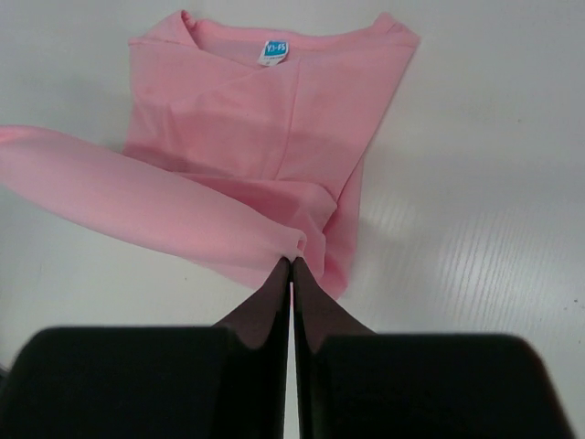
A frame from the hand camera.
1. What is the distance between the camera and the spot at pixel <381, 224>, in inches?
Depth: 10.9 inches.
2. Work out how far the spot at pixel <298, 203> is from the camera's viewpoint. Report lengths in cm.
Roughly 27.8 centimetres.
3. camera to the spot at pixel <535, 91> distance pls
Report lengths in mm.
I'd say 244 millimetres.
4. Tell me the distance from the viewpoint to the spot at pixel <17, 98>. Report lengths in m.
Approximately 0.432 metres.
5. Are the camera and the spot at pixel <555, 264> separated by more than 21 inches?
No.
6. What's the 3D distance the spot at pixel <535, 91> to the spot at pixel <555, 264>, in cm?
Roughly 11.9 centimetres.
